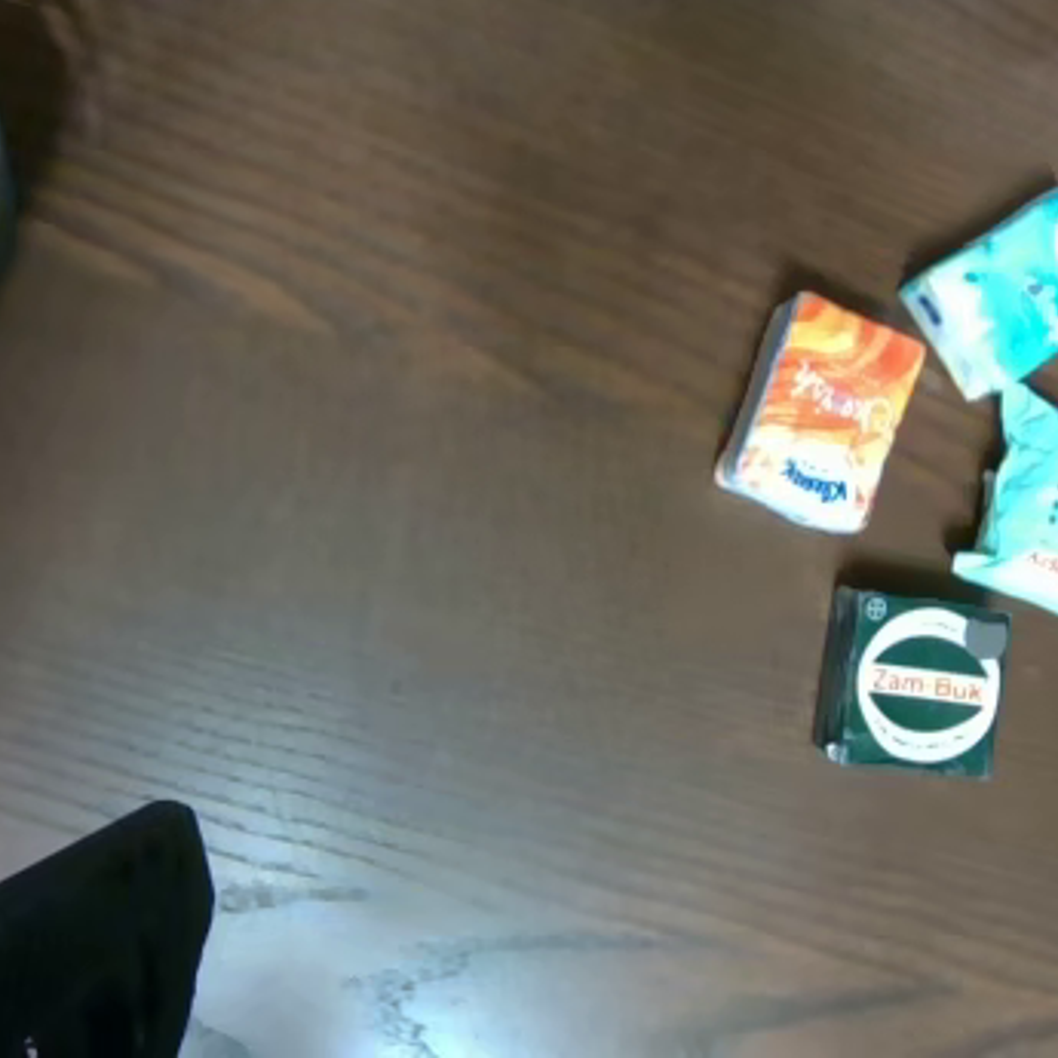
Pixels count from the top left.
| width across the orange packet seen at (835, 372) | 5.5 cm. |
| distance the orange packet seen at (835, 372) to the small teal pack seen at (1007, 305) | 7.3 cm. |
